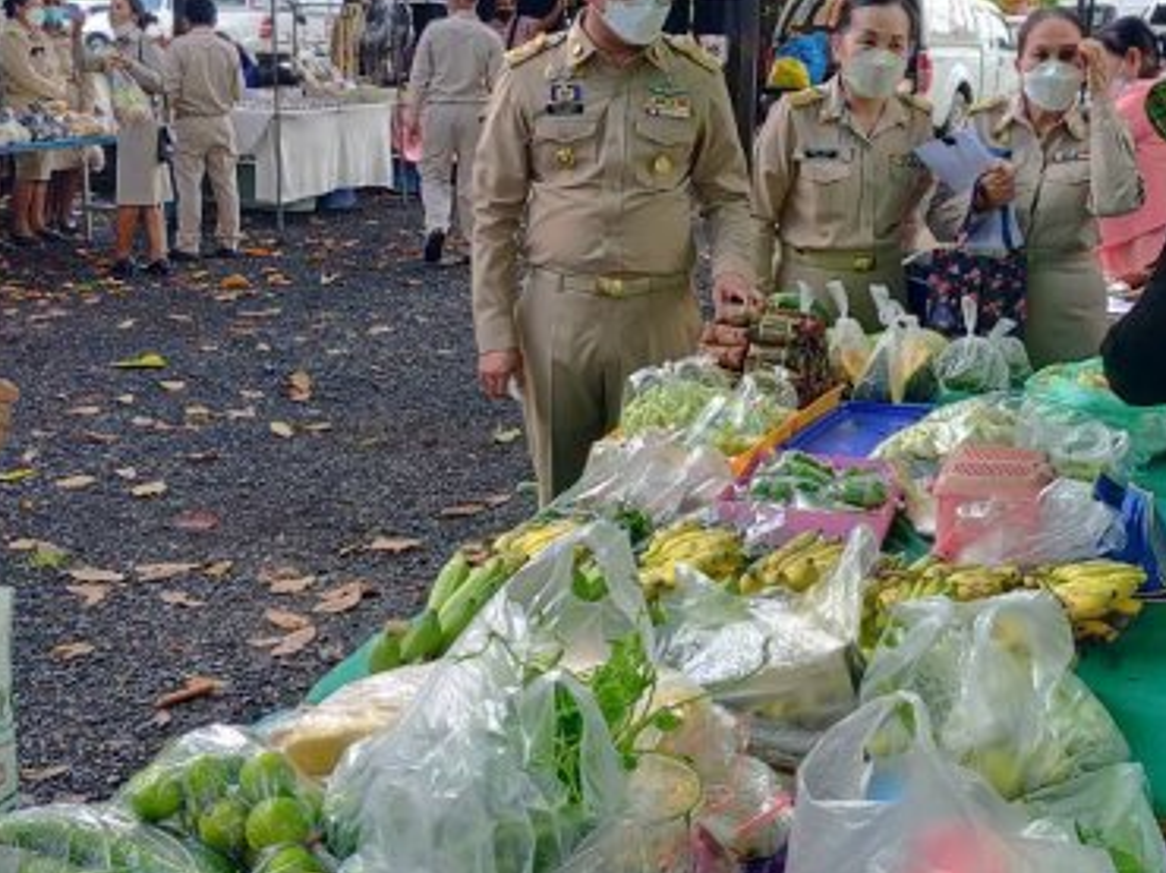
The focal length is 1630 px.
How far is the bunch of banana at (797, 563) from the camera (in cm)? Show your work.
Edge pixels: (748, 594), (841, 539)
Real size ≈ 20.5 cm
Size in pixels = √((841 - 748)² + (594 - 539)²) = 108 px
Depth = focal length · real size / size in pixels = 1630 · 20.5 / 108 = 309.4 cm
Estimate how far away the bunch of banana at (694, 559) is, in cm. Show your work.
Edge pixels: (638, 566), (744, 542)
Real size ≈ 21.1 cm
Size in pixels = √((744 - 638)² + (566 - 542)²) = 109 px
Depth = focal length · real size / size in pixels = 1630 · 21.1 / 109 = 315.5 cm
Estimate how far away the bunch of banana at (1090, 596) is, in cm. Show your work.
Edge pixels: (1037, 584), (1143, 584)
Real size ≈ 19.7 cm
Size in pixels = 1143 - 1037 = 106 px
Depth = focal length · real size / size in pixels = 1630 · 19.7 / 106 = 302.9 cm
